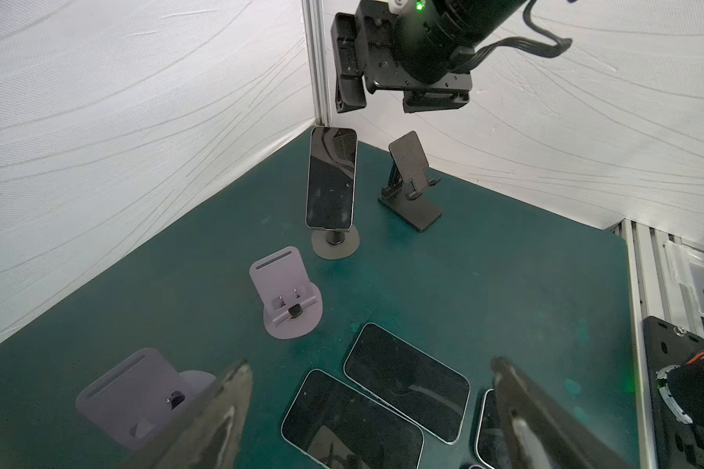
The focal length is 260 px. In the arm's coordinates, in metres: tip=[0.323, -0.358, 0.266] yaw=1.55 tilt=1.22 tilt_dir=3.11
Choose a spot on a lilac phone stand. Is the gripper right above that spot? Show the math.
Lilac phone stand: pixel (290, 297)
Spot straight below the gripper: (363, 453)
Gap right in the picture ~ -0.093 m
Gap up in the picture ~ 0.139 m
Picture right, in the arm's axes = (cos(yaw), sin(yaw)) = (cos(1.55), sin(1.55)) = (0.021, 1.000)
Picture up, in the arm's axes = (-sin(yaw), cos(yaw)) = (-1.000, 0.021)
Move = gap right * picture right + gap up * picture up = -0.093 * (0.021, 1.000) + 0.139 * (-1.000, 0.021) = (-0.141, -0.090) m
Target = tip + move = (0.323, -0.358) + (-0.141, -0.090) = (0.182, -0.448) m
Length of the move = sqrt((-0.141)**2 + (-0.090)**2) = 0.167 m
Lined up (within 0.02 m)? 0.167 >= 0.02, so no
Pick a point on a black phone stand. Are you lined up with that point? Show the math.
Black phone stand: pixel (392, 199)
Spot straight below the gripper: (363, 453)
Gap right in the picture ~ 0.054 m
Gap up in the picture ~ 0.364 m
Picture right, in the arm's axes = (cos(yaw), sin(yaw)) = (cos(1.55), sin(1.55)) = (0.021, 1.000)
Picture up, in the arm's axes = (-sin(yaw), cos(yaw)) = (-1.000, 0.021)
Move = gap right * picture right + gap up * picture up = 0.054 * (0.021, 1.000) + 0.364 * (-1.000, 0.021) = (-0.363, 0.062) m
Target = tip + move = (0.323, -0.358) + (-0.363, 0.062) = (-0.040, -0.296) m
Length of the move = sqrt((-0.363)**2 + 0.062**2) = 0.368 m
Lined up (within 0.02 m)? 0.368 >= 0.02, so no
